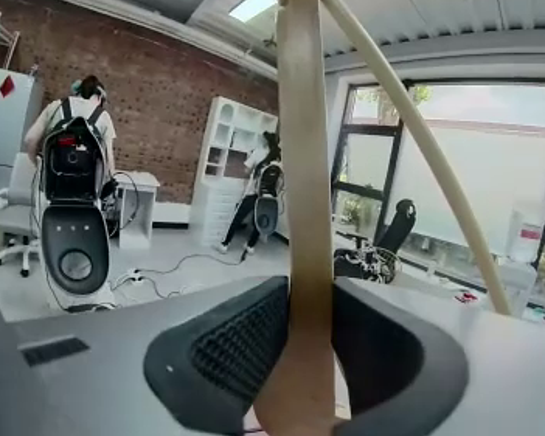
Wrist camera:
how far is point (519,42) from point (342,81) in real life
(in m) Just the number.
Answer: 2.31
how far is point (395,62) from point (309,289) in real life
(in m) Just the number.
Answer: 3.09
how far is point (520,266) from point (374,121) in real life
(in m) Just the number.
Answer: 2.41
